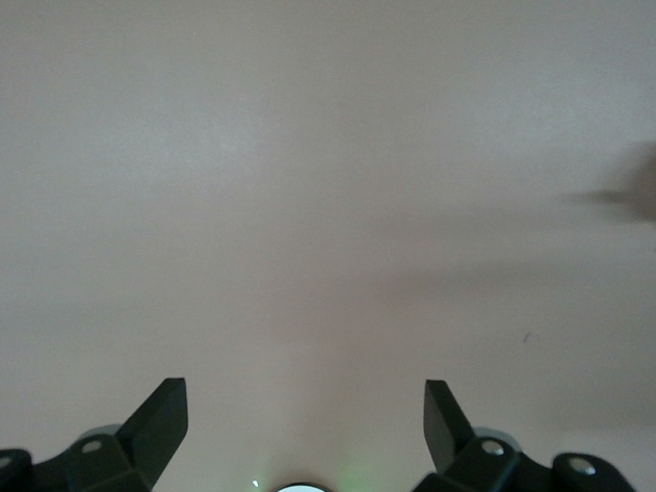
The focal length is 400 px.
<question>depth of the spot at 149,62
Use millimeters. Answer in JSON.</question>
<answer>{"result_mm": 565}</answer>
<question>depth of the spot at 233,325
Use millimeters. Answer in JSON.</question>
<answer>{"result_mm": 634}</answer>
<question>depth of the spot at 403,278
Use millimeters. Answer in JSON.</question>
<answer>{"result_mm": 617}</answer>
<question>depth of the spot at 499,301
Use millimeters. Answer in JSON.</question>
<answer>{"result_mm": 621}</answer>
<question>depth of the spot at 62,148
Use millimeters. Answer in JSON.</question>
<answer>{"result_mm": 589}</answer>
